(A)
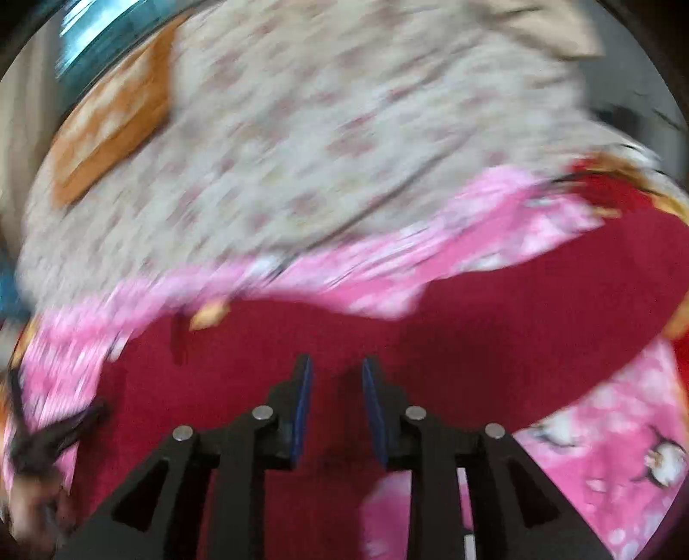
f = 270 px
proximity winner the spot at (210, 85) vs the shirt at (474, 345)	the shirt at (474, 345)
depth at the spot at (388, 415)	8.2 cm
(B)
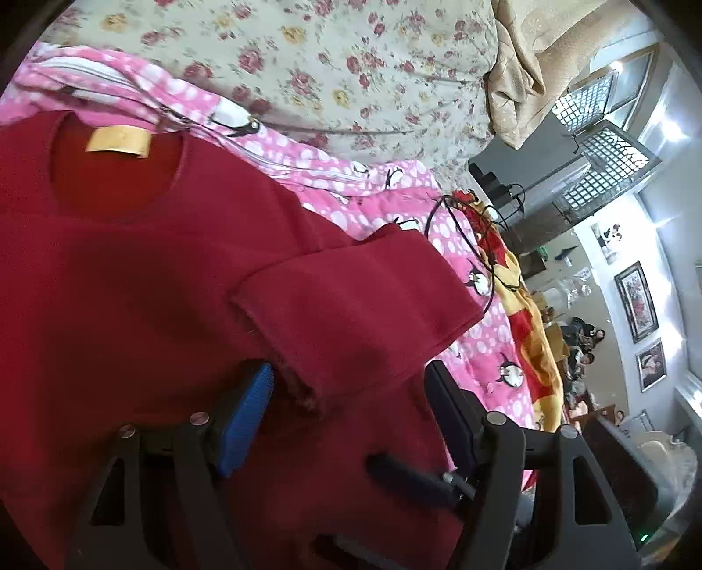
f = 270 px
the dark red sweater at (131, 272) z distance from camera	9.3 cm
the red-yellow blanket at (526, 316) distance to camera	35.5 cm
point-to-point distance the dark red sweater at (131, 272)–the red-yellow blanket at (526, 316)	45.9 cm
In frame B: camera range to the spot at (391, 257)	22.5 cm
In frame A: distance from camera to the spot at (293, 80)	26.6 cm
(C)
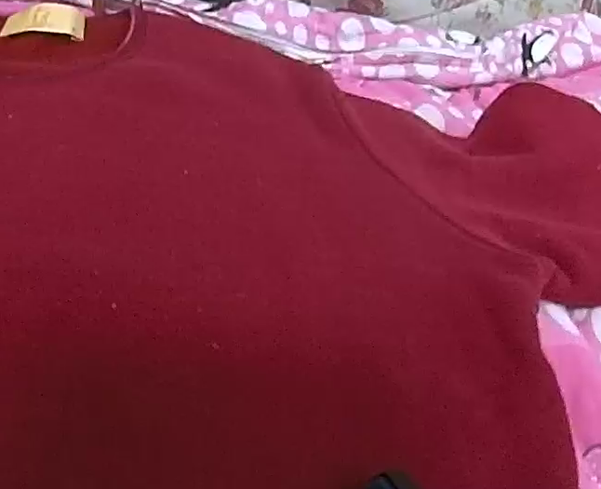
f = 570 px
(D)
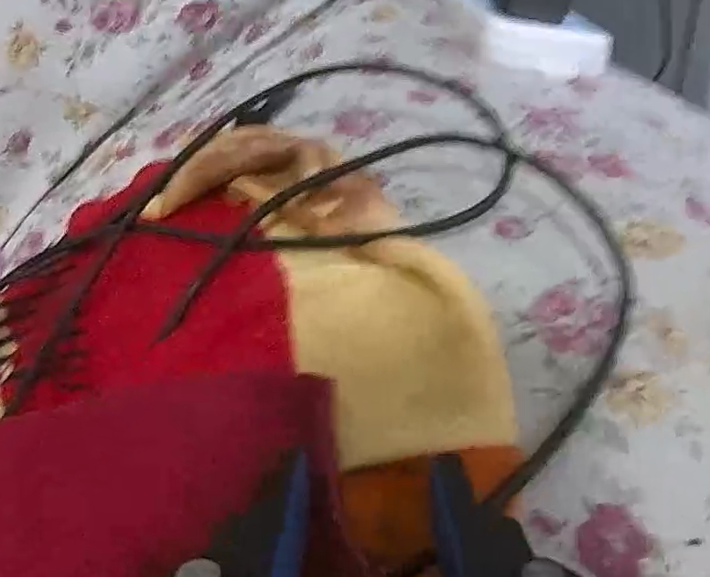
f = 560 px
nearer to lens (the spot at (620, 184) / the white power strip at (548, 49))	the spot at (620, 184)
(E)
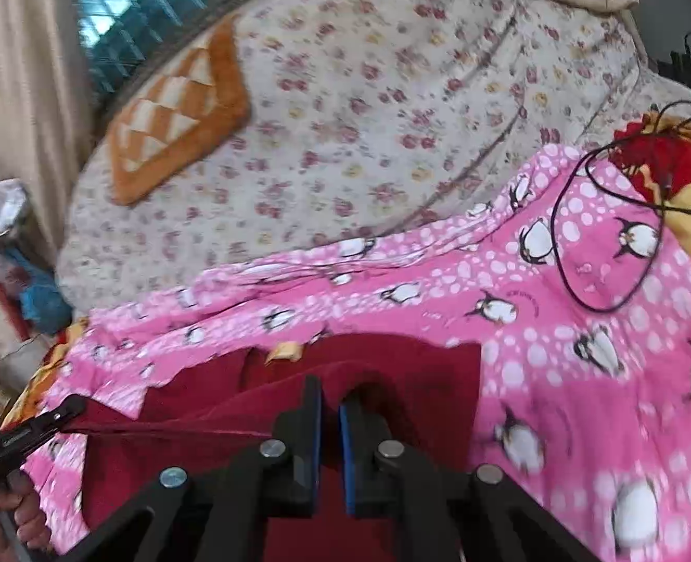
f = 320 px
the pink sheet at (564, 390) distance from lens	17.0 cm
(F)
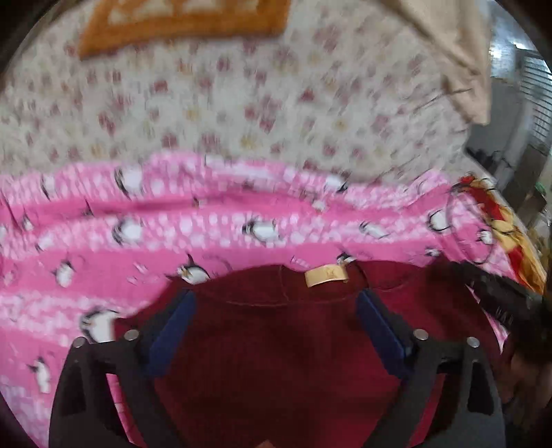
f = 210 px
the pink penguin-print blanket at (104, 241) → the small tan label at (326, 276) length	28.6 cm
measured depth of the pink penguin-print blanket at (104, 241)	21.6 cm
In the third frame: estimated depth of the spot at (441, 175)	22.1 cm
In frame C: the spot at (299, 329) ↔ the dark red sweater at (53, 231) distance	7.0 cm
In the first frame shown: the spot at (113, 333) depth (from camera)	34.8 cm
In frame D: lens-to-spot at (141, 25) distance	29.8 cm
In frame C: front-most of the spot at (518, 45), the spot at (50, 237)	the spot at (50, 237)
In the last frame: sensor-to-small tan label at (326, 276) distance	21.4 cm
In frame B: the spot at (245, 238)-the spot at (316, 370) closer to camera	the spot at (316, 370)
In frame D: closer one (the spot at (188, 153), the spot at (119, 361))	the spot at (119, 361)
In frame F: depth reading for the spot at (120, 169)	22.2 cm
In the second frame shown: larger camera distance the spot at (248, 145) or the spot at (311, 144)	the spot at (311, 144)
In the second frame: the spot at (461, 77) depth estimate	35.1 cm
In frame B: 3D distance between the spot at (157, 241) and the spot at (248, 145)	13.2 cm
